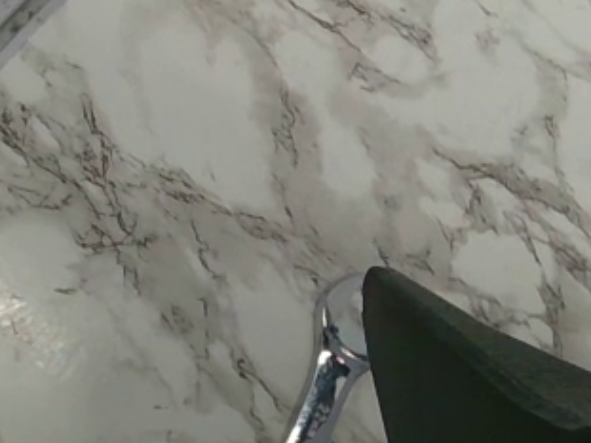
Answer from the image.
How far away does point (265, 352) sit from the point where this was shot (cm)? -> 35.5cm.
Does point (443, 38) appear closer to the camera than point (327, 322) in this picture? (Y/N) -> N.
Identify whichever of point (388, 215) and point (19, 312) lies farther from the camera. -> Point (388, 215).
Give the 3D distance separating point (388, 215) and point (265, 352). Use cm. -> 9.9cm.
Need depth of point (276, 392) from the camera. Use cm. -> 35.4cm.
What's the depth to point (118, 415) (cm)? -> 32.3cm.
